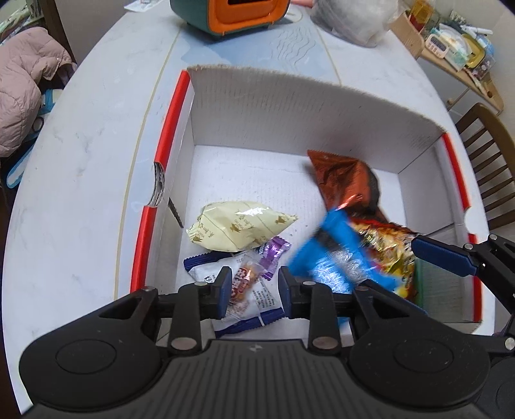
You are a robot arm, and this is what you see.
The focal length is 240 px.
Q1. To carry something from the brown foil packet seen at 347,184 over to the pale yellow packet seen at 231,226, which direction in the camera image does the arm travel, left or right?
A1. Left.

Q2. Reading the image from its right edge, does the pale yellow packet seen at 231,226 come later than the brown foil packet seen at 347,184?
A2. Yes.

